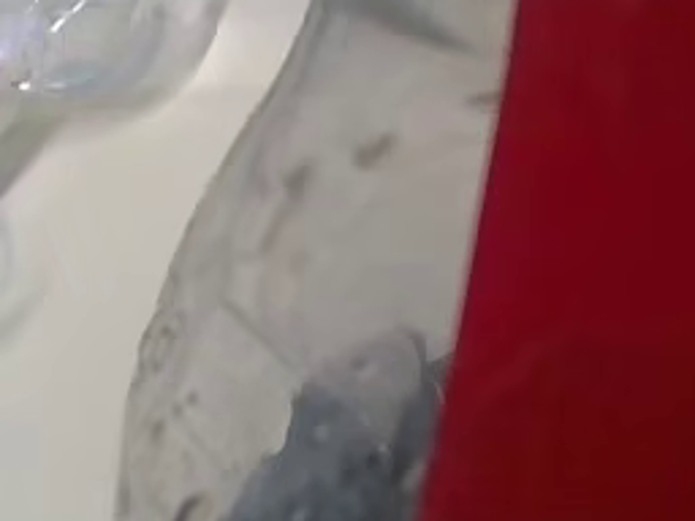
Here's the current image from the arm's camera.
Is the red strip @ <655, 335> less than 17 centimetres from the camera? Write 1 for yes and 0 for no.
1
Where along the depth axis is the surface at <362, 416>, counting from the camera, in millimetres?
Its depth is about 89 millimetres.
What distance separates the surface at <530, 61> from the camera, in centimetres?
9.0 centimetres.
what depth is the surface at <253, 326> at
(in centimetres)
Estimated at 11.8 centimetres.
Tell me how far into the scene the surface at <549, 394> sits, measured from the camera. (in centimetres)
8.3 centimetres, roughly.
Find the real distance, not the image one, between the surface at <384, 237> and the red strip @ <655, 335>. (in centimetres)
I'd say 3.9 centimetres.
